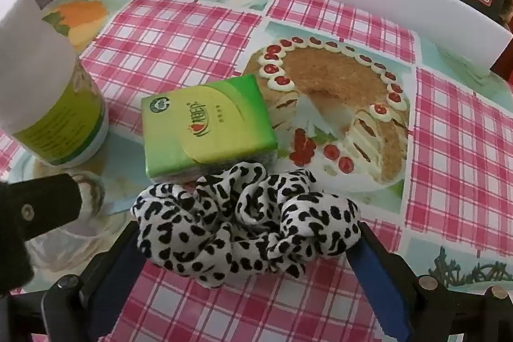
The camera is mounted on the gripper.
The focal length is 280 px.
**If the gripper traveled in a straight line from the camera to each object, which trip would be shorter, the bottle @ 30,81 or the green tissue pack?**
the bottle

**Cropping steadily from the left border, which object starts losing pixels first: the bottle @ 30,81 or the green tissue pack?**
the bottle

**In a mirrored copy of the camera image, which side of the bottle @ 30,81 would the green tissue pack appear on: right or left?**
left

